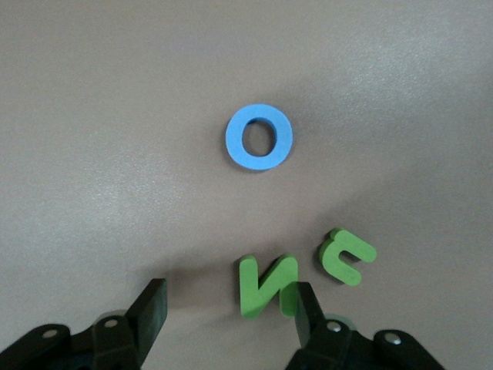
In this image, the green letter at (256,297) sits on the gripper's right.
